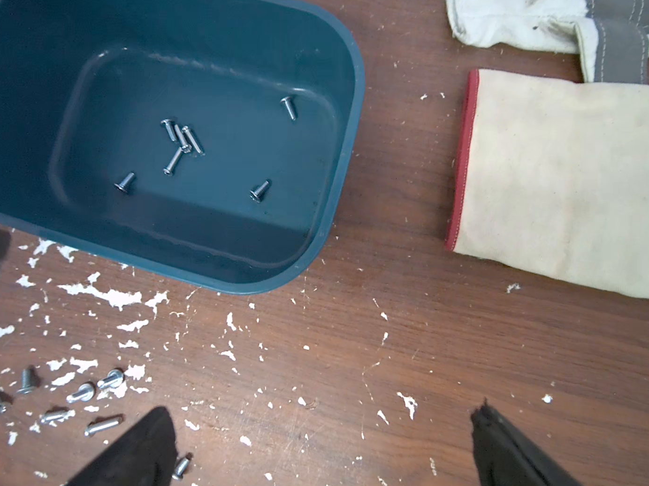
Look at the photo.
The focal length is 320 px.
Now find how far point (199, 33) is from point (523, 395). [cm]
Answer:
33.2 cm
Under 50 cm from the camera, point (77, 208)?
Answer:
yes
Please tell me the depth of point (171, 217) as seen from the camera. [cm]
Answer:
24.3 cm
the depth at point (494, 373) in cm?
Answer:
22.0 cm
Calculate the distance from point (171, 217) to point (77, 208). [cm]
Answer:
7.7 cm
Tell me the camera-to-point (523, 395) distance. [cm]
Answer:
21.8 cm
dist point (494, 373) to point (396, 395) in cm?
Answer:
6.9 cm
